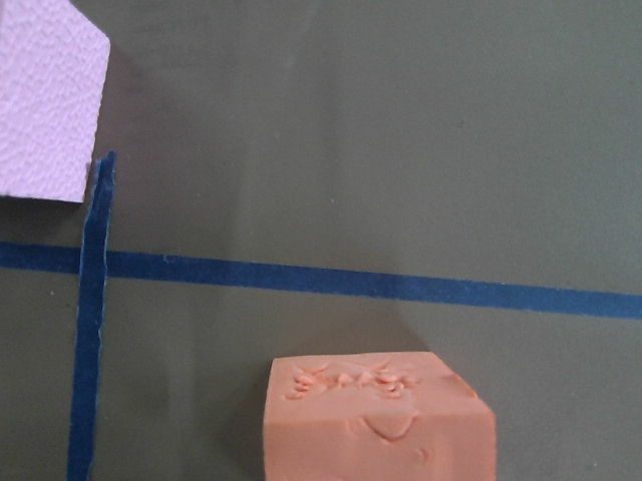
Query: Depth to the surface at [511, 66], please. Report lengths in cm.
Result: Estimated at 18.2 centimetres.
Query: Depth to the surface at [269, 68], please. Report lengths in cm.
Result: Estimated at 17.6 centimetres.
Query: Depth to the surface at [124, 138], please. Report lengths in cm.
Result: Estimated at 17.4 centimetres.
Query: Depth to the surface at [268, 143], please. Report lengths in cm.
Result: Estimated at 17.7 centimetres.
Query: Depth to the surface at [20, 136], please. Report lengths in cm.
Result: Estimated at 12.6 centimetres.
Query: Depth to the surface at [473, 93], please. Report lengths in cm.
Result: Estimated at 18.2 centimetres.
